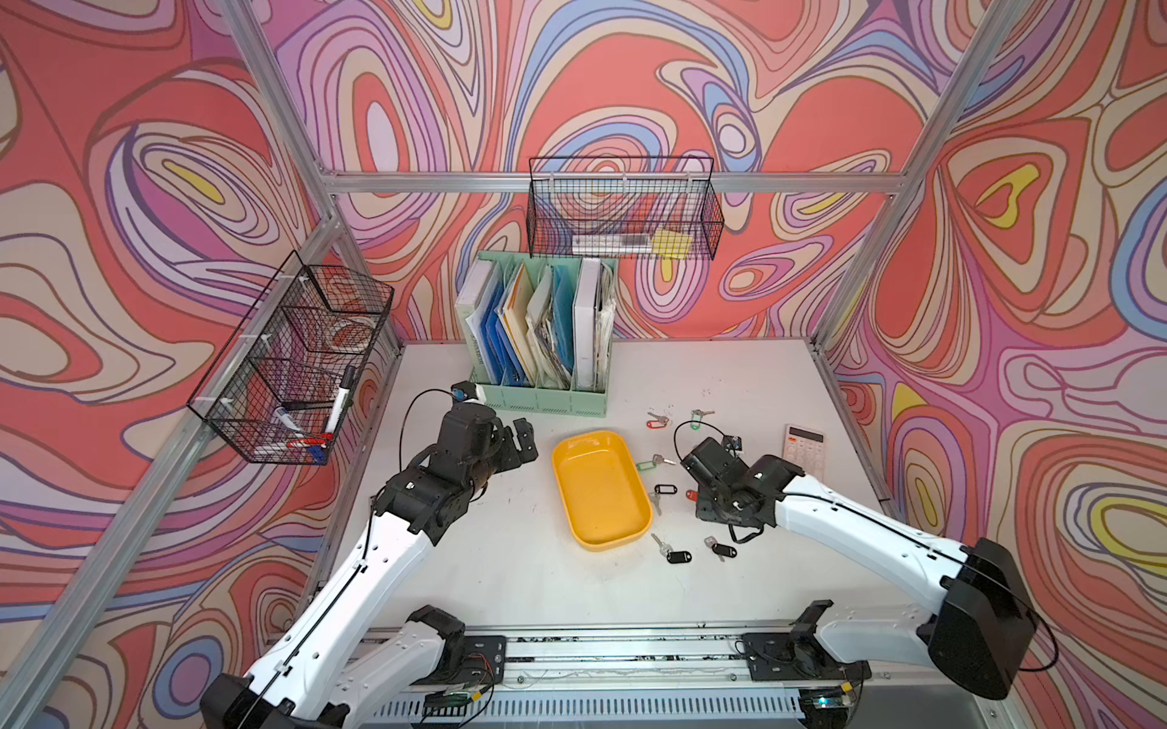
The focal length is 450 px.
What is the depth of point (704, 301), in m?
1.173
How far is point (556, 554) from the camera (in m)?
0.876
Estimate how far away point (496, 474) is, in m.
0.662
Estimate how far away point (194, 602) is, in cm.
63.2
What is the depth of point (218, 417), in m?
0.633
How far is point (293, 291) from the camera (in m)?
0.793
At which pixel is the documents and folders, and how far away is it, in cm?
(529, 326), 94.7 cm
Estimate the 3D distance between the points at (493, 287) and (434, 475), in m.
0.572
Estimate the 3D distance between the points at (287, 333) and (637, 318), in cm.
79.9
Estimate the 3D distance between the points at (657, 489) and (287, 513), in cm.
72.1
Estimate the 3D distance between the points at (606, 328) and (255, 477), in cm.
69.3
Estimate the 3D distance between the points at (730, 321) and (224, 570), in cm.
118.6
